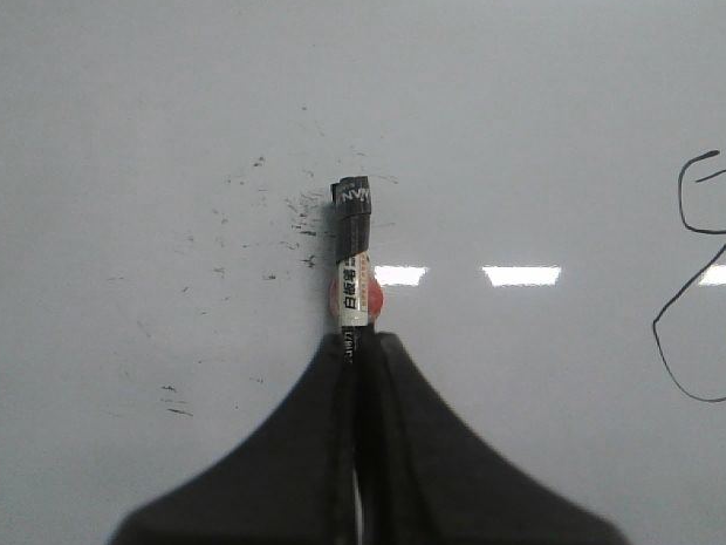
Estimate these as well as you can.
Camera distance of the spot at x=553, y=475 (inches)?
Roughly 13.0 in.
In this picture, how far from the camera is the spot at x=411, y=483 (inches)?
It's 2.8 in away.
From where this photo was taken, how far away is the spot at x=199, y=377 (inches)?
Roughly 12.8 in.
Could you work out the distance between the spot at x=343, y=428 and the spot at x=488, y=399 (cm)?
Approximately 25.7 cm.
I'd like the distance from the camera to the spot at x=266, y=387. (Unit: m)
0.327 m from the camera.
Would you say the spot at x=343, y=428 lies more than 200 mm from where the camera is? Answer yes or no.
no
